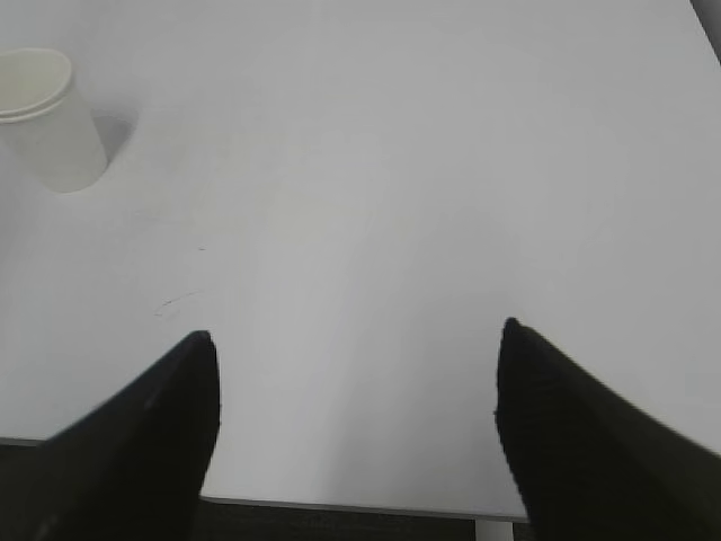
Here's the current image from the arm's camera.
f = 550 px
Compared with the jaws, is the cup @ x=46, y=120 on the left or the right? left
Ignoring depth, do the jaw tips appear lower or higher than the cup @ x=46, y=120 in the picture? lower
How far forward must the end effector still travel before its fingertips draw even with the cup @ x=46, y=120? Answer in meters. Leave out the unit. 0.296
